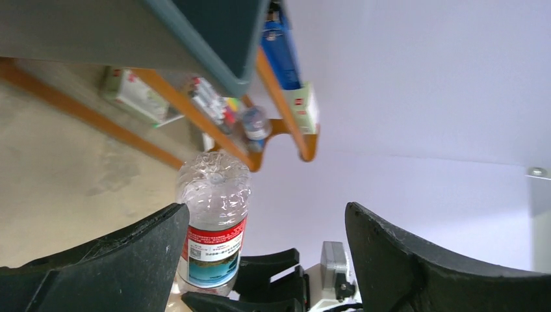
1. please estimate depth for the bottle at pixel (213, 191)
A rough figure will do.
~222 mm
2. How far does the wooden rack at pixel (14, 71) sit from the gripper fingertips? A rough figure will do.
~382 mm
3. The bottle at pixel (213, 191) sideways from the fingers: how far? A rough figure will do.
45 mm left
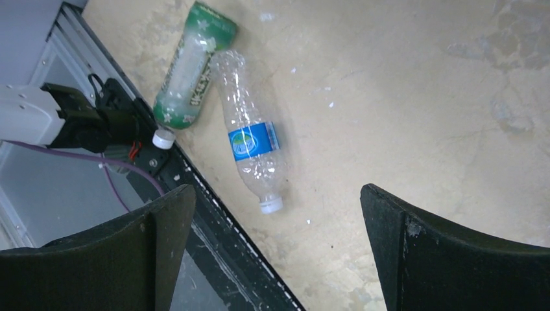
4. please estimate depth for the bottle at pixel (251, 129)
A rough figure will do.
~356 mm
5. The bottle at pixel (251, 129) sideways from the fingers: how far? A rough figure will do.
35 mm left
